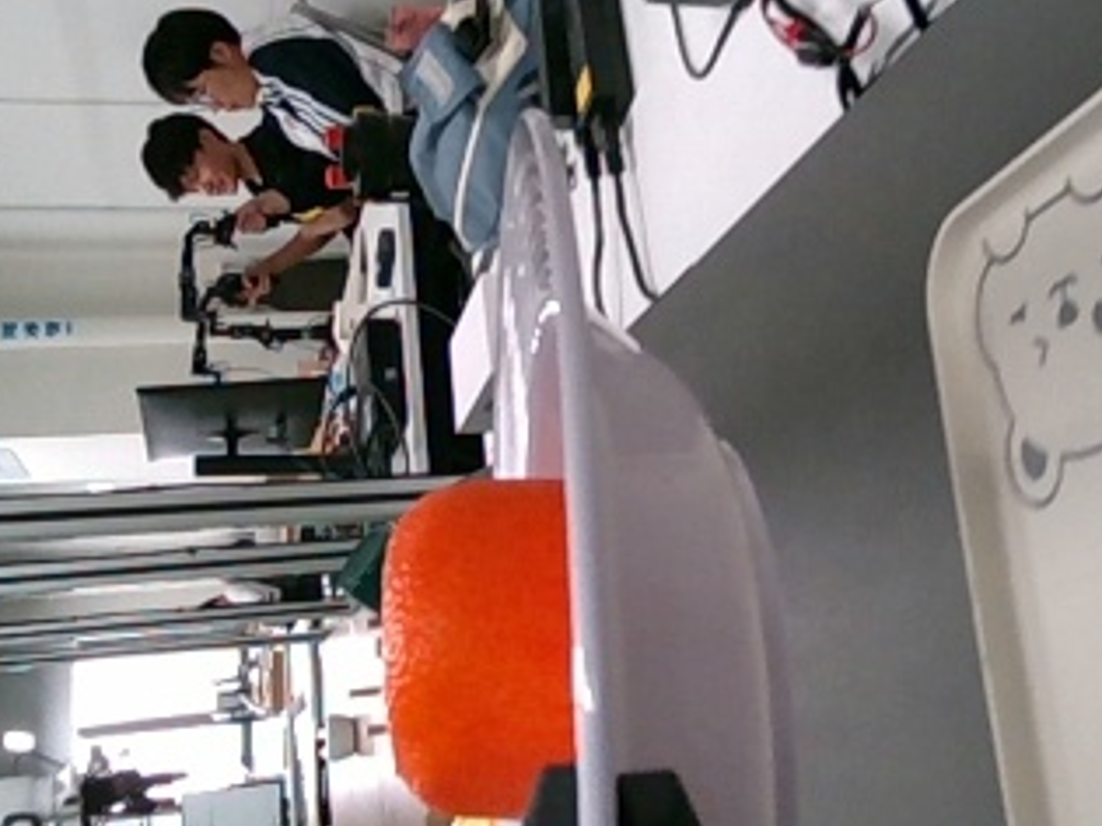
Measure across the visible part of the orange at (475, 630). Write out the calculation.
True size ~ 5.0 cm
Endpoints: (471, 481), (481, 813)
Size in the image = sqrt((481 - 471)**2 + (813 - 481)**2) = 332 px
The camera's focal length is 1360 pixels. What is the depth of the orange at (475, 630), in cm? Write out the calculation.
Depth = focal length * true size / size in the image = 1360 * 5.0 / 332 = 20.5 cm
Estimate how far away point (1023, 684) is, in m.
0.468
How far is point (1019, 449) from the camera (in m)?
0.471
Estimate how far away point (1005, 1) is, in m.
0.474
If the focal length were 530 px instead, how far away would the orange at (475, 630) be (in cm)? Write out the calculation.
Depth = focal length * true size / size in the image = 530 * 5.0 / 332 = 8.0 cm
